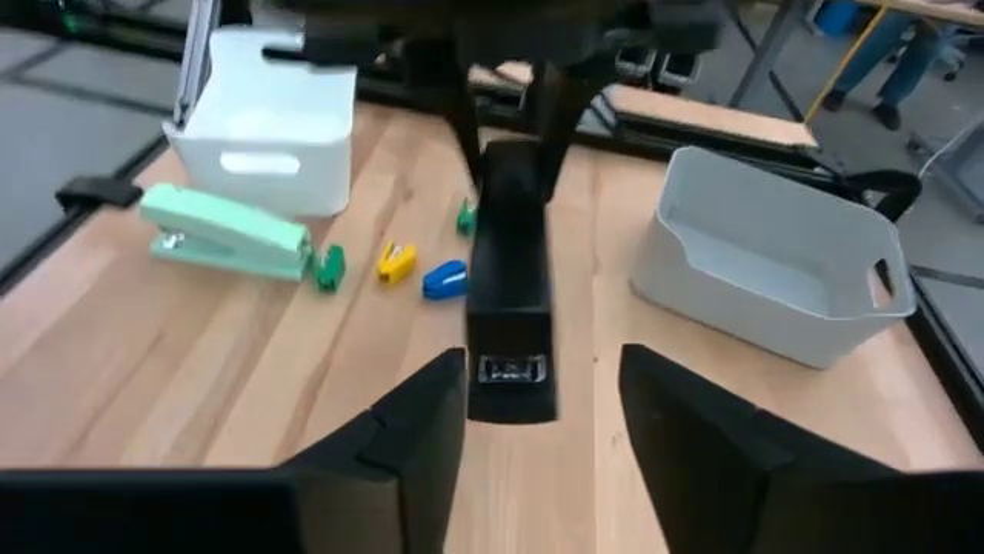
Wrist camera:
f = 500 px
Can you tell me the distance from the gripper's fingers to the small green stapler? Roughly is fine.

about 33 cm

